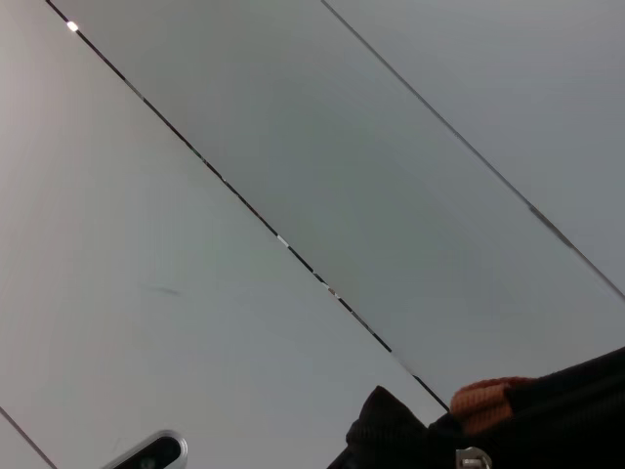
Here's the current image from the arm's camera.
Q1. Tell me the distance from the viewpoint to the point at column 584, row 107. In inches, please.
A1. Roughly 16.5 inches from the viewpoint.

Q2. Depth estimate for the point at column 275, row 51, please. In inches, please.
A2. I'd say 23.4 inches.

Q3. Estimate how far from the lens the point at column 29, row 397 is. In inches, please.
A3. Approximately 27.9 inches.

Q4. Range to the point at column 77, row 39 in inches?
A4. I'd say 33.6 inches.

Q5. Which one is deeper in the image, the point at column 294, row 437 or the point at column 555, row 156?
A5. The point at column 294, row 437, by depth.

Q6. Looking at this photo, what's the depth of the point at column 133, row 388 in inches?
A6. It's about 29.2 inches away.

